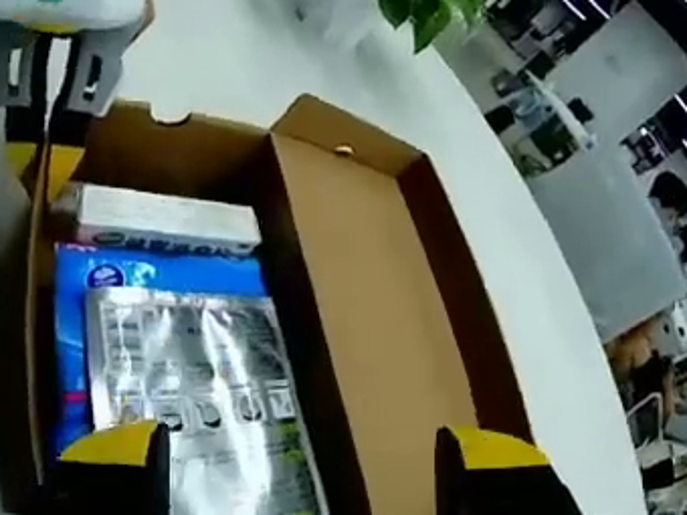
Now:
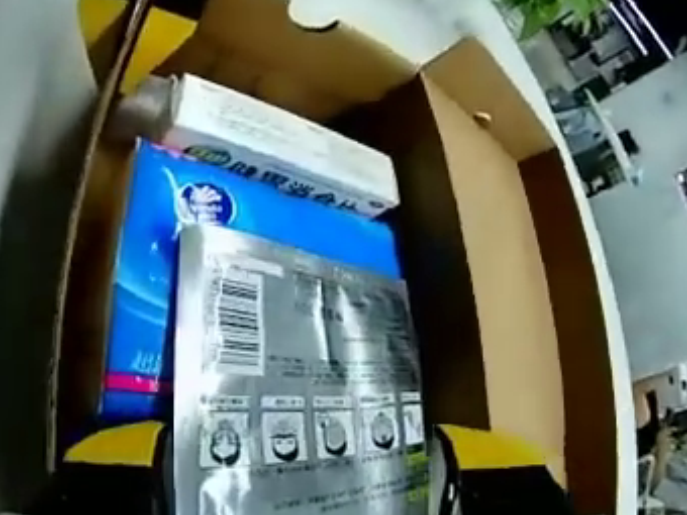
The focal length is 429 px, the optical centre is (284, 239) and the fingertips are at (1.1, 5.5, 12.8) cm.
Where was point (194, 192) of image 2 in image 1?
[96, 273]
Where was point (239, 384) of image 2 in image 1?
[133, 384]
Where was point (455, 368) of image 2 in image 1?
[317, 358]
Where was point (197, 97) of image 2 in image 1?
[92, 201]
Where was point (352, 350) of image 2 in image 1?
[217, 353]
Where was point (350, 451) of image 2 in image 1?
[224, 423]
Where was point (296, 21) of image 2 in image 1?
[159, 120]
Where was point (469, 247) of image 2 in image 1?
[309, 267]
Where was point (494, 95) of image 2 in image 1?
[345, 132]
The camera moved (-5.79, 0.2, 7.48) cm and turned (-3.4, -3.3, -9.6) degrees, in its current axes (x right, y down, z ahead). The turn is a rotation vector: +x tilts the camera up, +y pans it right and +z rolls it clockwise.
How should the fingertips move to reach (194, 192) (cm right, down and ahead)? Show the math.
Match in image 1: (96, 273)
Lens distortion: too large to triangulate
Depth ≈ 15.6 cm
Right of the camera = (x − centre x) × depth ÷ focal length = (194 − 284) × 15.6 ÷ 429 = -3.3 cm
Down from the camera = (y − centre y) × depth ÷ focal length = (192 − 239) × 15.6 ÷ 429 = -1.7 cm
Offset = (right, down, depth) − fingertips = (-3.3, -1.7, 15.6) − (1.1, 5.5, 12.8) = (-4.4, -7.2, 2.8) cm
Between the fingers? no
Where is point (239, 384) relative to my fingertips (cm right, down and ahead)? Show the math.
Match in image 1: (133, 384)
Lens distortion: too large to triangulate
Depth ≈ 13.3 cm
Right of the camera ≈ -1.4 cm
Down from the camera ≈ 4.7 cm
Offset = (right, down, depth) − fingertips = (-1.4, 4.7, 13.3) − (1.1, 5.5, 12.8) = (-2.5, -0.8, 0.5) cm
Between the fingers? maybe
